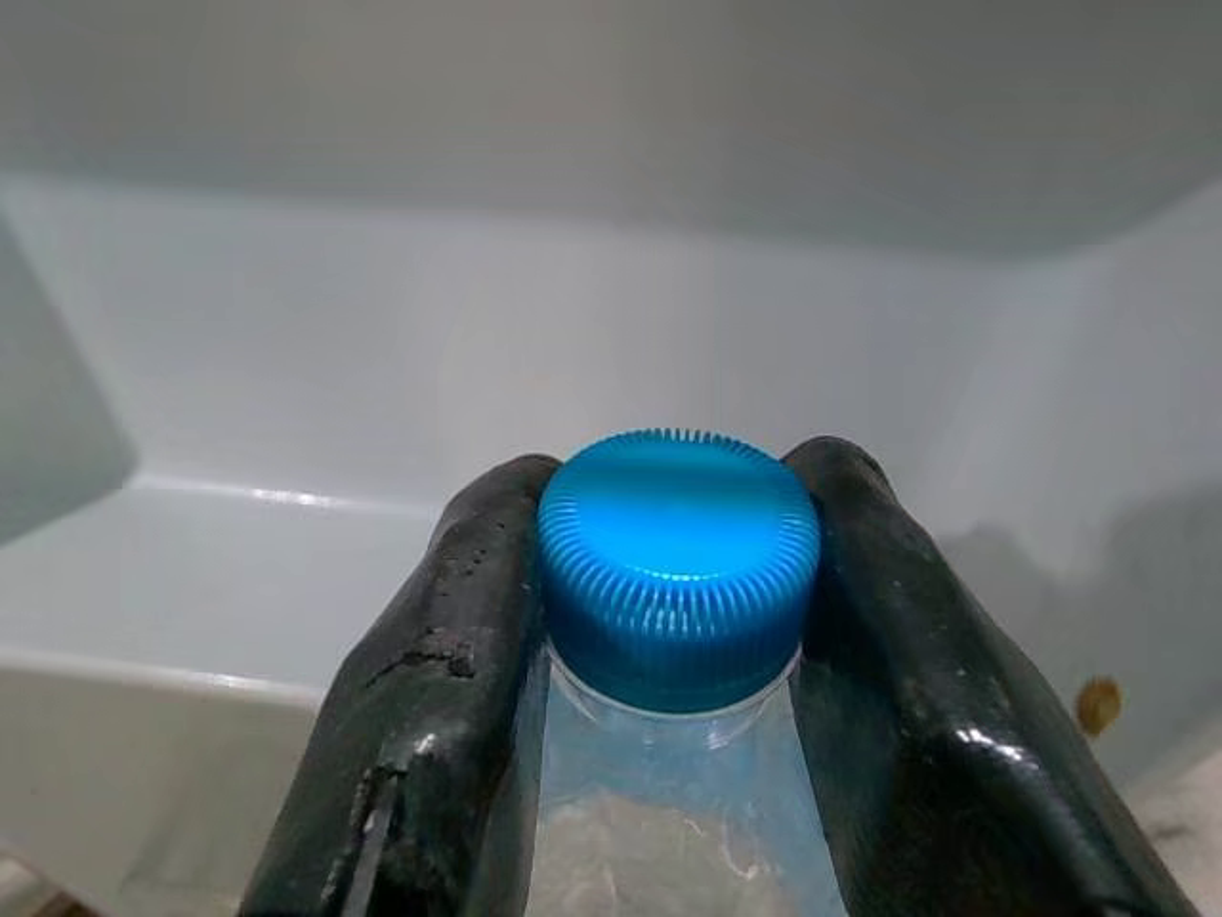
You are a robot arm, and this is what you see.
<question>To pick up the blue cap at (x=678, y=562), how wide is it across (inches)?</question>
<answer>about 1.0 inches</answer>
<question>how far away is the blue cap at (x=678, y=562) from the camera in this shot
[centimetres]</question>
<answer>about 7.2 centimetres</answer>
